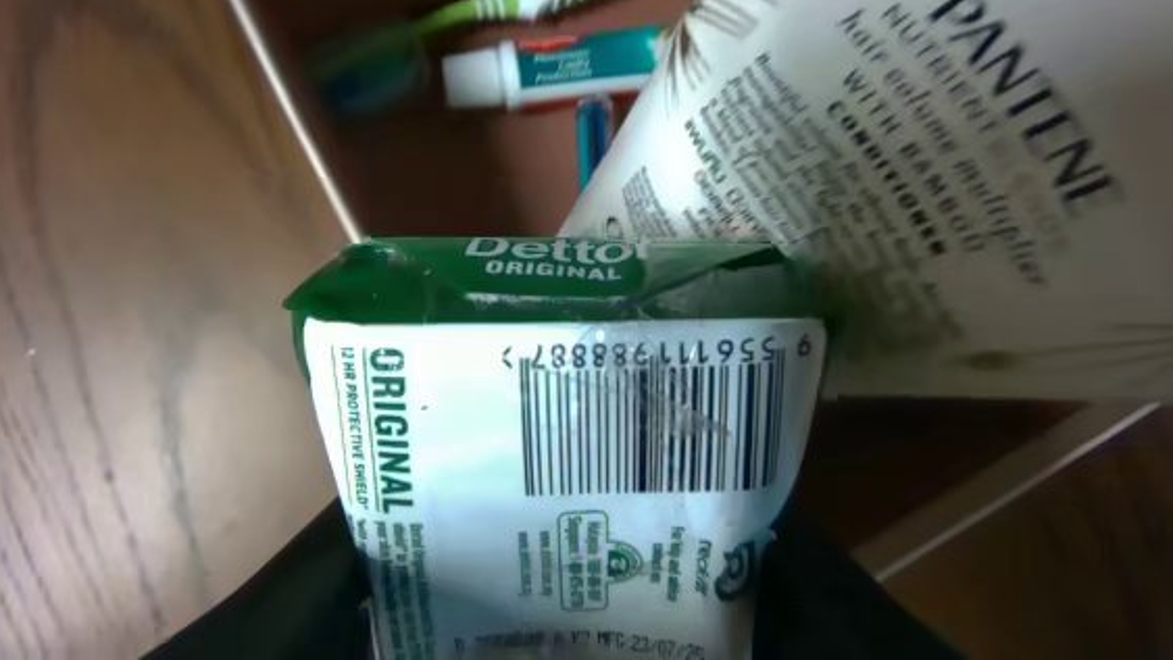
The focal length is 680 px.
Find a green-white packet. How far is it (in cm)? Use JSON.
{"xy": [563, 382], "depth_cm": 6.2}
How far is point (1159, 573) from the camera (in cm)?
23.6
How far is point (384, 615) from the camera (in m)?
0.07
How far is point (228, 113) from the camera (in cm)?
22.1
